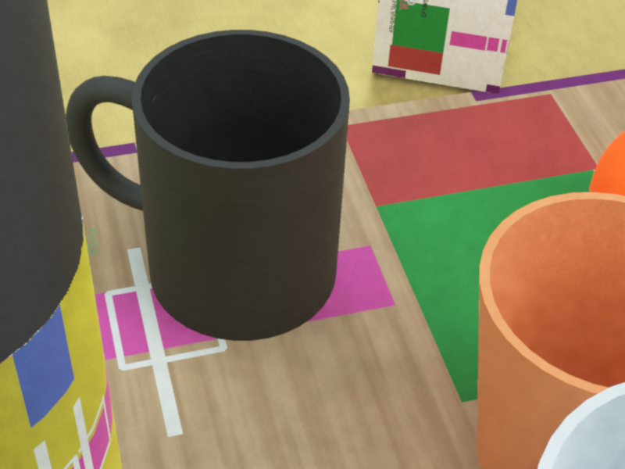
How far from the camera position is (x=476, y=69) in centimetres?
52.7

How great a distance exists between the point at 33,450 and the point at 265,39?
0.207 meters

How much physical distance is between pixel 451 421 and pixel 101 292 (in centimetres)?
14.5

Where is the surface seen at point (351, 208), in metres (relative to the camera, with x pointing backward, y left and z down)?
(-0.478, -0.016, -0.011)

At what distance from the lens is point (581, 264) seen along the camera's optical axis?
0.374m

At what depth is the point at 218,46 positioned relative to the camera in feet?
1.358

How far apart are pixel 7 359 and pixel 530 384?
0.156m

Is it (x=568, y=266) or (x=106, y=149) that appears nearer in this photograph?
(x=568, y=266)

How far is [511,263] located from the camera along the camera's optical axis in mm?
359

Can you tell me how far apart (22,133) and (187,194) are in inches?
6.96

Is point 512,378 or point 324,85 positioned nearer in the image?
point 512,378

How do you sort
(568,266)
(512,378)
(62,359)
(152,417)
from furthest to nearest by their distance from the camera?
(152,417)
(568,266)
(512,378)
(62,359)

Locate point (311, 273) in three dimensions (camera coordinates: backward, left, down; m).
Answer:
(-0.415, 0.000, 0.014)

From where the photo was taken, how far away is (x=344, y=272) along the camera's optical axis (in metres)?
0.453

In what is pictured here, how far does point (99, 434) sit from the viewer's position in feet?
0.924

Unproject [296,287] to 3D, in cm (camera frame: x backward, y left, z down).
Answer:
(-41.4, 0.6, 1.9)

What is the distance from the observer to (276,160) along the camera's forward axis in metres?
0.365

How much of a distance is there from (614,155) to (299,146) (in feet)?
0.400

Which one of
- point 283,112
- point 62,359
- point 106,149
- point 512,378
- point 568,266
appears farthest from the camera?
point 106,149

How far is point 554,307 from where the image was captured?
1.263 ft

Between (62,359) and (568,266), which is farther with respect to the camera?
(568,266)

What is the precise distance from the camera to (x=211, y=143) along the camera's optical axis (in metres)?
0.446

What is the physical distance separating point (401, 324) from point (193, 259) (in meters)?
0.089
